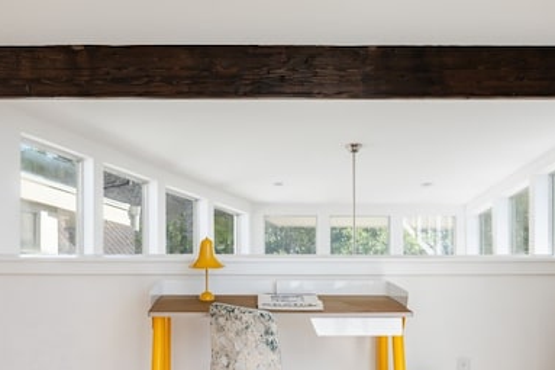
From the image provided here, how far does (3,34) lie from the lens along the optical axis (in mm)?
3118

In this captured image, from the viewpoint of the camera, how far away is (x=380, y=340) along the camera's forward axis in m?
3.07

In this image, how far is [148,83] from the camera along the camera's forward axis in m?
3.25

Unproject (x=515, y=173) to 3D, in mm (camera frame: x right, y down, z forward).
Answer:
(2734, -128, 7297)

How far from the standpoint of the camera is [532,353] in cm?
321

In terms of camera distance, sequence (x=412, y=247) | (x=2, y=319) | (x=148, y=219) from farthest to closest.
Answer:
(x=412, y=247) > (x=148, y=219) > (x=2, y=319)

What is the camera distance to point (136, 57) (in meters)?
3.26

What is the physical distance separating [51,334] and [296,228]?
7176mm

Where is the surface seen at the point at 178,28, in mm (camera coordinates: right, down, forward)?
(-501, -791, 3139)

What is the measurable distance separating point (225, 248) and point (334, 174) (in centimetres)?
212

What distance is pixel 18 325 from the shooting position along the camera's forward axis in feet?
10.0

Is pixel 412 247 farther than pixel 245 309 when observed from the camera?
Yes

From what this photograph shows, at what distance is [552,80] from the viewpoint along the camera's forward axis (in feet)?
10.9

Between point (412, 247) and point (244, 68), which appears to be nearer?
point (244, 68)

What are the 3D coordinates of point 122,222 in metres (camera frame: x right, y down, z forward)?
(-1.51, 0.37, 5.96)

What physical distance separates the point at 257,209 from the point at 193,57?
6.60m

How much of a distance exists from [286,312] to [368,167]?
4862mm

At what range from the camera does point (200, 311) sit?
102 inches

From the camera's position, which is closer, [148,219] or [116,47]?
[116,47]

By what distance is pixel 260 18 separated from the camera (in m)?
3.08

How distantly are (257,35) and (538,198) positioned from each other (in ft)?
14.5

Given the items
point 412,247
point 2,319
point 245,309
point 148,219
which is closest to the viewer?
point 245,309

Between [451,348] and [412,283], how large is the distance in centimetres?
39
